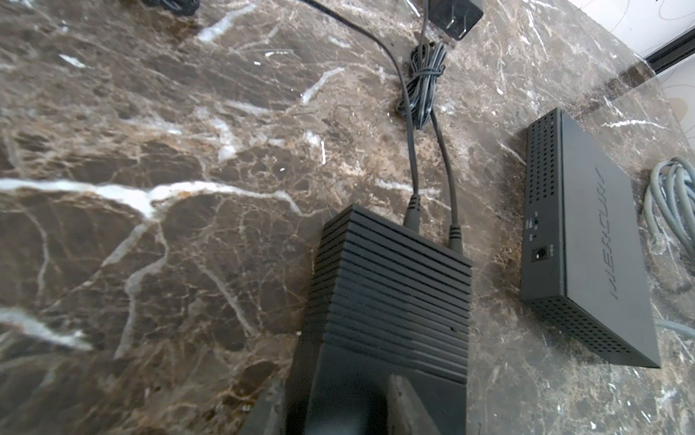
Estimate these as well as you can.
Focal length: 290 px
Input: Camera-to-pixel [465, 187] range? Round it.
Output: About 0.20 m.
Input: Measure pixel [252, 430] to pixel [465, 187], straight line. Round it.
Output: About 0.18 m.
Input: camera to pixel [252, 430] distance pls
Round it.
Output: About 0.07 m.
